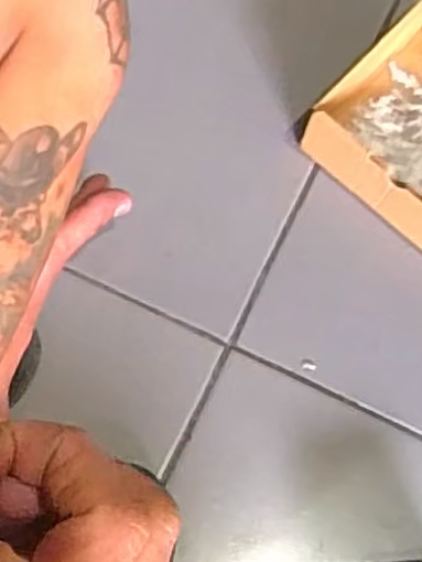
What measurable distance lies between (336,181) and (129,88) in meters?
0.184

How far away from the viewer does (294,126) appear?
0.641m

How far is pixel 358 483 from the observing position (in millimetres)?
543

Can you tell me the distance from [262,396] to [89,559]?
40.0cm

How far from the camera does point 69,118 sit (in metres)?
0.447

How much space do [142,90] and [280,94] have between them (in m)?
0.110

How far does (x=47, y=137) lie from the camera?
441 mm

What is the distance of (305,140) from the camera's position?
2.003 ft

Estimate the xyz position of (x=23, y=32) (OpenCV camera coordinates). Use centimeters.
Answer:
(-9.9, -12.7, 42.3)

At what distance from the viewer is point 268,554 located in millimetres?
524

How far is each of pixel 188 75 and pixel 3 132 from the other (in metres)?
0.271

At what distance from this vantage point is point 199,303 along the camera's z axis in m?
0.583

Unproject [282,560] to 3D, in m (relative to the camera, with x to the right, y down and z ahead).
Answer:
(0.050, 0.192, 0.523)

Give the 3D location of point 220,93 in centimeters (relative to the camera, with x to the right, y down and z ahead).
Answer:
(0.5, -14.7, 66.1)

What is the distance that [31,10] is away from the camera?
42.1cm

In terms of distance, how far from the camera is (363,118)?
637mm
